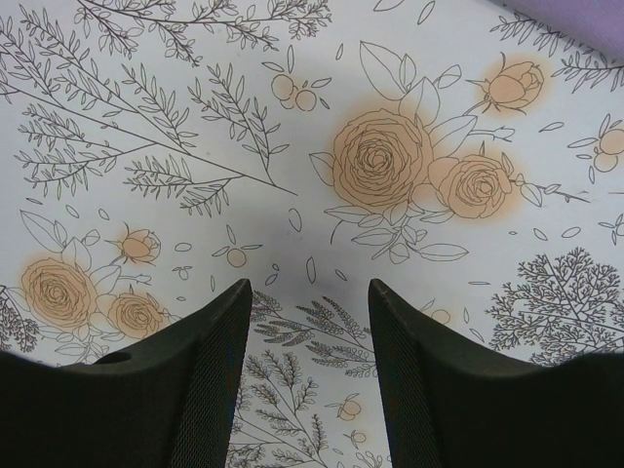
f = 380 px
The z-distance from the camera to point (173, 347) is 3.2in.
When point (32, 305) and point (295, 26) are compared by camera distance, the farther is point (32, 305).
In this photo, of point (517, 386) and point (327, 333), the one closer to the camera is point (517, 386).
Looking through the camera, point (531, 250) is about 6.4in away.
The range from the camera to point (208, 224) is 6.8in.
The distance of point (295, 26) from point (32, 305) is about 7.4in.
